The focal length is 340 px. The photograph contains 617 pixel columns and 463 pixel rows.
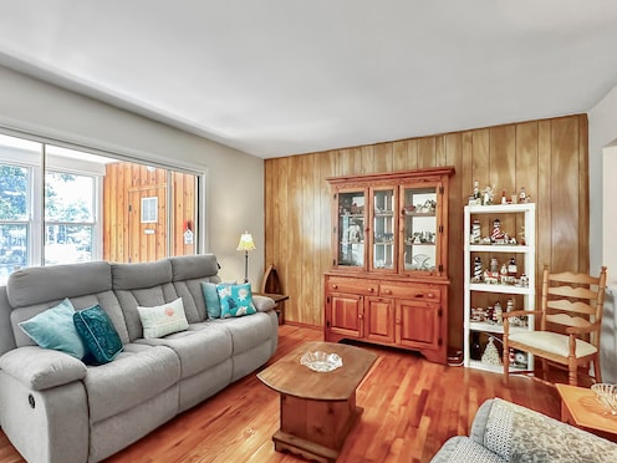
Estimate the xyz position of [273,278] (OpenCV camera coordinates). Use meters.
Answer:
(-0.55, 0.70, 4.98)

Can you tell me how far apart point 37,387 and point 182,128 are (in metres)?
2.82

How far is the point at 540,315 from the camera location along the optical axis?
11.2ft

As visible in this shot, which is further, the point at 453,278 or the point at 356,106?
the point at 453,278

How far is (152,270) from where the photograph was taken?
9.90 feet

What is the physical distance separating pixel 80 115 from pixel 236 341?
234 cm

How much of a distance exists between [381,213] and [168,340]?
105 inches

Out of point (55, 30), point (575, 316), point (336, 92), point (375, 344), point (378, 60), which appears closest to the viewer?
point (55, 30)

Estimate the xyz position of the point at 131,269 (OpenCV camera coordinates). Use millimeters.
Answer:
(-1576, 336, 2841)

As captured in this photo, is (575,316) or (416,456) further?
(575,316)

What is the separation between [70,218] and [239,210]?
213cm

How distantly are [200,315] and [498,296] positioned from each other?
10.2ft

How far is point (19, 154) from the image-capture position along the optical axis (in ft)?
7.80

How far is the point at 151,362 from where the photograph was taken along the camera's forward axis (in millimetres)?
2115

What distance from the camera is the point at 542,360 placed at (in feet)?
11.1

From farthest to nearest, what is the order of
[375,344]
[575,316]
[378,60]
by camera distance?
[375,344] > [575,316] > [378,60]

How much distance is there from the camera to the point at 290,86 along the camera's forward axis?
8.70 feet

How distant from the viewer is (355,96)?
289 cm

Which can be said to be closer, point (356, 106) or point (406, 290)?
point (356, 106)

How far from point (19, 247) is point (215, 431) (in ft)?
6.62

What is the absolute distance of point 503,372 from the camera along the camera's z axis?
3446mm

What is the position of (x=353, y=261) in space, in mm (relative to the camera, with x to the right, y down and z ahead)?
(538, 379, 4233)

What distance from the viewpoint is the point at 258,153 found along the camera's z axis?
15.8ft
